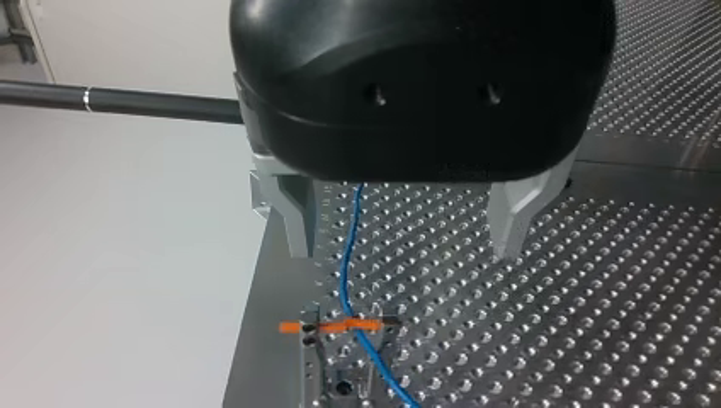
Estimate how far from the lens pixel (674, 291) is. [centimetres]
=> about 42.0 cm
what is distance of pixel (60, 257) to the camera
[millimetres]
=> about 422 mm
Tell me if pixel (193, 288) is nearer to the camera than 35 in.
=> yes
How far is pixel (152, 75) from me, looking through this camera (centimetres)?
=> about 174.7 cm
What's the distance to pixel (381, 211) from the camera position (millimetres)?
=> about 468 mm
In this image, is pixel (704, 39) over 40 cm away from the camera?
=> yes
